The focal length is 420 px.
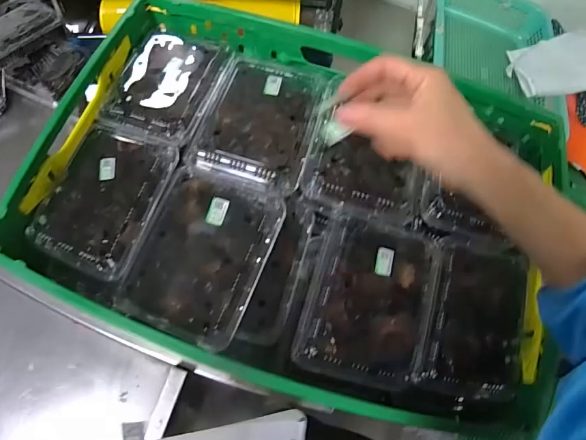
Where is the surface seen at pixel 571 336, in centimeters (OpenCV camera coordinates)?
(22.1, 9.8, 26.9)

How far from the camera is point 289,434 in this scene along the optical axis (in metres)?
0.297

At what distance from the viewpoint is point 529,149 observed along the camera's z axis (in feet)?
1.710

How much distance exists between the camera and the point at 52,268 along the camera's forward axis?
0.427 metres

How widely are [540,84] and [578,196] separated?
0.242 meters

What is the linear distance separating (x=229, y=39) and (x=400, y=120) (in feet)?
1.145

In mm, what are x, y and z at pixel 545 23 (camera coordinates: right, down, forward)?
(559, -396, 710)

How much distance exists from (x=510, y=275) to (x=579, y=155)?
406 millimetres

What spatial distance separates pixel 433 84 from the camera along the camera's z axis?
0.269m

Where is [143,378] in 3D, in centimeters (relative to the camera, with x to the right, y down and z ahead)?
(-19.9, 22.4, 52.4)

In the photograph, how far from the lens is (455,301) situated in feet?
1.403

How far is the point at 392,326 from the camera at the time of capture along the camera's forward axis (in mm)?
411

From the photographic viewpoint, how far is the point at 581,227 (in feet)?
0.816

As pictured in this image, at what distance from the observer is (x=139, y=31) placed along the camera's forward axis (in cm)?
51.4

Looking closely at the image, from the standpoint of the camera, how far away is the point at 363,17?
897 mm
